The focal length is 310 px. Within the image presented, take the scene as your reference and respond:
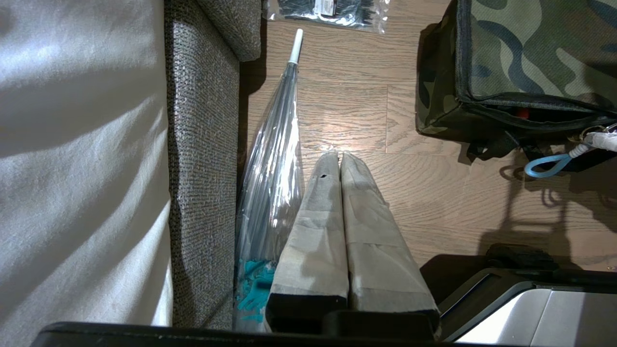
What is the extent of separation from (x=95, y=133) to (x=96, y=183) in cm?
2.9

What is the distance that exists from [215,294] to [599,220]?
27.76 inches

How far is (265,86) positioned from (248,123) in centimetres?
8.1

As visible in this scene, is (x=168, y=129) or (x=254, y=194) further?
(x=254, y=194)

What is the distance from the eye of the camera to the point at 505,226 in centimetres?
58.9

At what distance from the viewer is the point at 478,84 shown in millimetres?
408

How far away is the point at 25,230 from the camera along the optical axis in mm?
134

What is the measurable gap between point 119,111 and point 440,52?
483mm

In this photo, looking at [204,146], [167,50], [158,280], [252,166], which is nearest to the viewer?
[158,280]

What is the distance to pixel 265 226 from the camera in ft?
1.738

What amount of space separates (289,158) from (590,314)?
510 mm

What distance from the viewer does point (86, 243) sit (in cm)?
17.0

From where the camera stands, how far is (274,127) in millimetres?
577

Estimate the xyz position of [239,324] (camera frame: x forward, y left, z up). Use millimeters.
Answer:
(517, 117, -242)

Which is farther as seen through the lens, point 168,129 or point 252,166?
point 252,166

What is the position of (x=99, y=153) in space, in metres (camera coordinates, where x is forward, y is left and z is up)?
(0.179, 0.122, 0.015)

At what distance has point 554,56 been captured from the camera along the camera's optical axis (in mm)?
409

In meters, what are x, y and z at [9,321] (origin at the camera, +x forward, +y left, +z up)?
(0.131, 0.127, -0.060)

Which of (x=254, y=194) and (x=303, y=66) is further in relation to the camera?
(x=303, y=66)

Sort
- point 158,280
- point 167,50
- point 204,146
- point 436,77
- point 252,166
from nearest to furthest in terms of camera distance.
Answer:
point 158,280 → point 167,50 → point 204,146 → point 436,77 → point 252,166

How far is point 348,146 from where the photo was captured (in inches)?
23.50

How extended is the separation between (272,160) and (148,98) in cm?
33.9

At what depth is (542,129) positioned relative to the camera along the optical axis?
1.443ft
